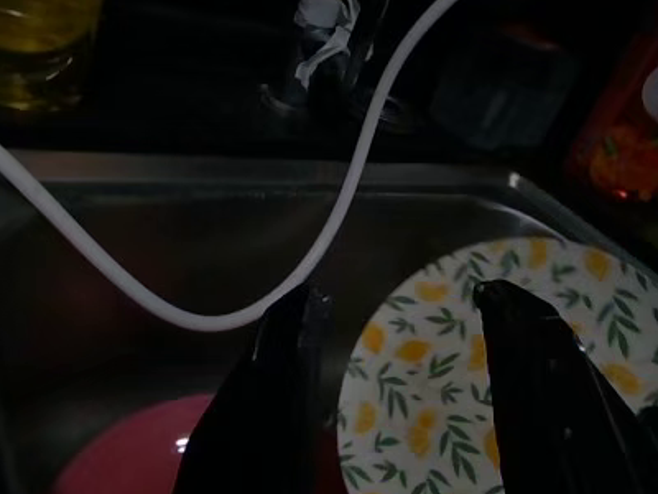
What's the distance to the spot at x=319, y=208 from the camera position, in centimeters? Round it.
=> about 50 centimeters
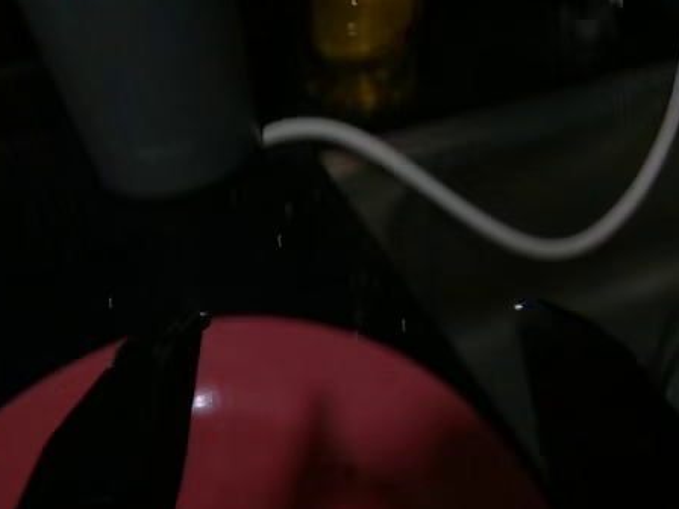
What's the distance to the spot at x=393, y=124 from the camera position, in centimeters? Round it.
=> about 42 centimeters
